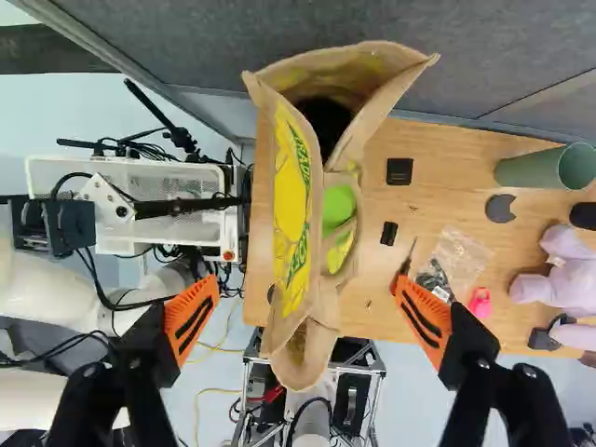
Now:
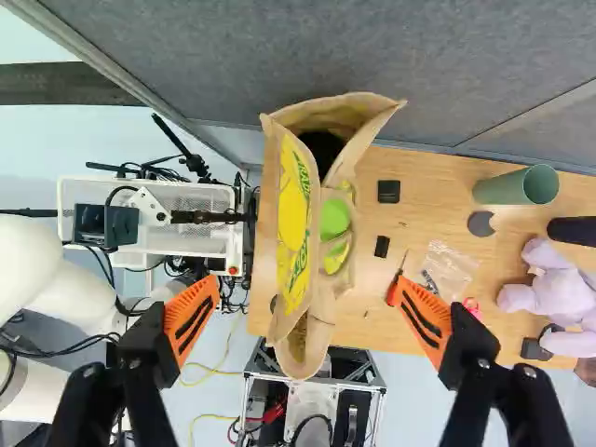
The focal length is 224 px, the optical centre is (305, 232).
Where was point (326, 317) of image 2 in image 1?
[328, 321]
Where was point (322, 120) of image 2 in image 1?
[326, 83]
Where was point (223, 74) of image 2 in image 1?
[199, 23]
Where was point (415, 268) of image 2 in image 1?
[424, 257]
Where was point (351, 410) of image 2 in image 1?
[351, 390]
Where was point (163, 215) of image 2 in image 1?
[124, 210]
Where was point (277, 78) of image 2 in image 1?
[269, 28]
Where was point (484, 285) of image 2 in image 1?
[498, 274]
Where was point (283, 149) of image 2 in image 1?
[277, 122]
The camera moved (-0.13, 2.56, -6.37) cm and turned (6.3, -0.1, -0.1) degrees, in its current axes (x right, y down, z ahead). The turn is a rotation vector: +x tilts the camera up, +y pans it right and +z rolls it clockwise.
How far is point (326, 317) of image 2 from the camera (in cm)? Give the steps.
Match in image 1: (328, 321)
Lens distortion: small
Without the rotation = (328, 321) rotated by (-6.3, 0.1, 0.1) degrees = (329, 351)
Disparity in y = 351 - 317 = 34 px
Pixels from centre = 351 - 232 = 119 px
Depth = (focal length * move down - pixels from centre * move ahead) / disparity = (224 * 2.56 - 119 * (-6.37)) / 34 = (573.44 - (-758.03)) / 34 = 1331.47 / 34 = 39.2 cm
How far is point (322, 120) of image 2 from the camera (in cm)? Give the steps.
Match in image 1: (326, 83)
Lens distortion: small
Without the rotation = (326, 83) rotated by (-6.3, 0.1, 0.1) degrees = (325, 116)
Disparity in y = 116 - 120 = -4 px, too small to triangulate
Estimated depth ~ 45.3 cm
